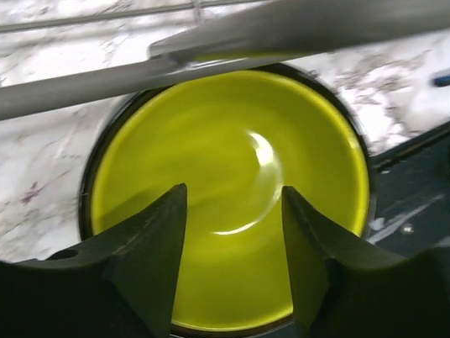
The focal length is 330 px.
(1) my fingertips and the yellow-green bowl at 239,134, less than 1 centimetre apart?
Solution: No
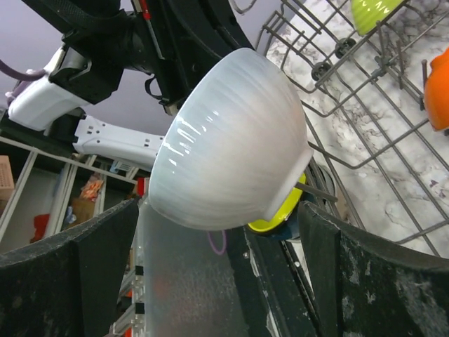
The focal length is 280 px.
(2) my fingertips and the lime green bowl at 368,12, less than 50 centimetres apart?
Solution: Yes
